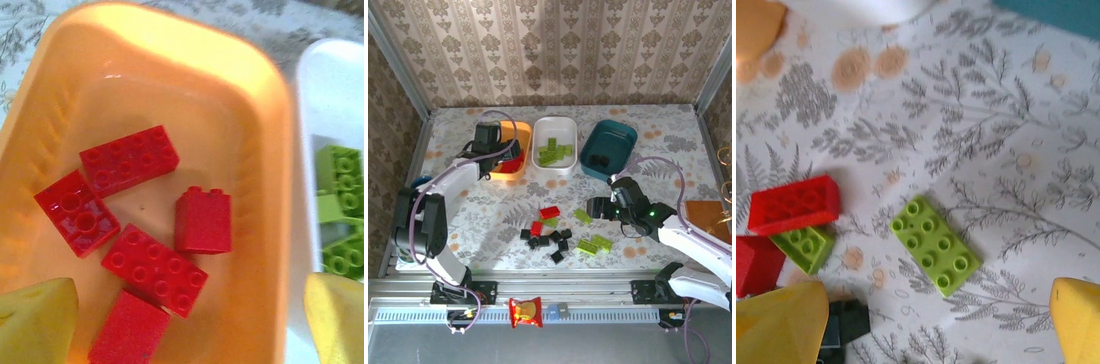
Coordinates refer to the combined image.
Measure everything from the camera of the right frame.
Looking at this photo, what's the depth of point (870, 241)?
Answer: I'd say 22.7 cm.
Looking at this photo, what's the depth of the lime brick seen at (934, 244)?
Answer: I'd say 19.2 cm.
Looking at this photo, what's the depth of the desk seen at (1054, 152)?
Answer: I'd say 17.7 cm.
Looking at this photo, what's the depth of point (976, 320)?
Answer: I'd say 18.2 cm.
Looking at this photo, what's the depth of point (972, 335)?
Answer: I'd say 18.2 cm.
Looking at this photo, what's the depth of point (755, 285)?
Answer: I'd say 24.5 cm.
